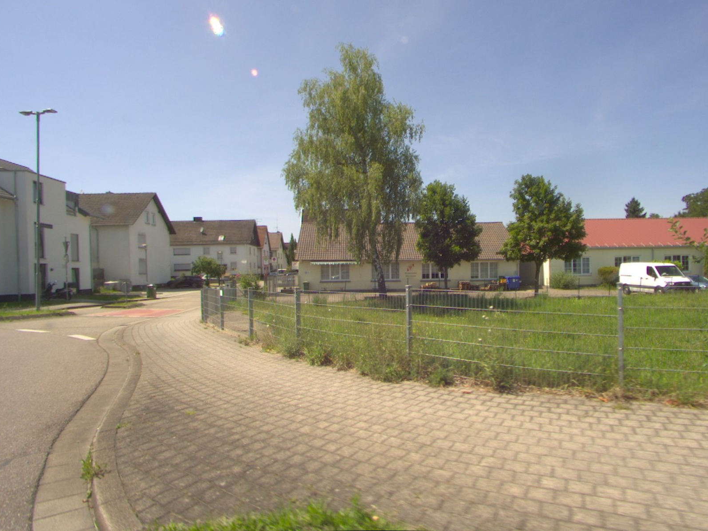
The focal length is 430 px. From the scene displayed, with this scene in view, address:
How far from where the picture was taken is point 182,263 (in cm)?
8125

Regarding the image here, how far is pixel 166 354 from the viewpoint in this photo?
320 inches

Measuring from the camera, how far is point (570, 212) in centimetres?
2810

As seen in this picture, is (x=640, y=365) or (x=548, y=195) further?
(x=548, y=195)

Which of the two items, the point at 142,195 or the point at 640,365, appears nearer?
the point at 640,365

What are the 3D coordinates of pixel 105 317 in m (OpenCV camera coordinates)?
(-9.80, 2.01, 17.75)

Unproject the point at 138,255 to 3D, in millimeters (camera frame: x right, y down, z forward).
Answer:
(-23621, -995, 49258)

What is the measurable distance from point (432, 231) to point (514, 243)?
555cm

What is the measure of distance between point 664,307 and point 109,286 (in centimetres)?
4633

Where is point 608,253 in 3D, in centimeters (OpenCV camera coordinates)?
(2429, -108, 4014)

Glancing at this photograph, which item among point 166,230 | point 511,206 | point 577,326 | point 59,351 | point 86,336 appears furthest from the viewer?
point 166,230

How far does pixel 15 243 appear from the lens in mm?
30999

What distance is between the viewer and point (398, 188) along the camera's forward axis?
74.8 feet

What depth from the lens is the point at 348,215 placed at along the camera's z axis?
23292 millimetres

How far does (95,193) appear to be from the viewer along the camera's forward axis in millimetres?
52740

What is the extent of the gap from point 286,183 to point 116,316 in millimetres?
12398

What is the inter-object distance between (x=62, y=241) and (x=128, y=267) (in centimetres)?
1356

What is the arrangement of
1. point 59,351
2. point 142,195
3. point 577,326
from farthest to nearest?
point 142,195 → point 577,326 → point 59,351

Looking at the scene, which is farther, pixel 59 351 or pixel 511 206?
pixel 511 206

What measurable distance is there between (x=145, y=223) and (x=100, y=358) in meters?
47.6

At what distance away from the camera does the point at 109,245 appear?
47.7 metres

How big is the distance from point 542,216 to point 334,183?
15.5m

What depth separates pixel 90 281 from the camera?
4036 cm
